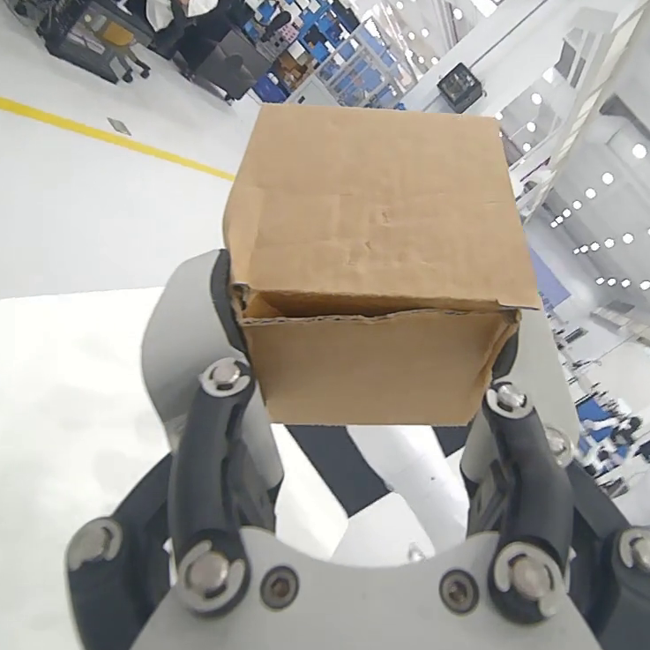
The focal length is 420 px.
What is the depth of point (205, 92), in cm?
440.1
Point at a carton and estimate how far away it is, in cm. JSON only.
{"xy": [383, 212], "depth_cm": 11.2}
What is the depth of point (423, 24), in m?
7.849
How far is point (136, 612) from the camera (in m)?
0.065
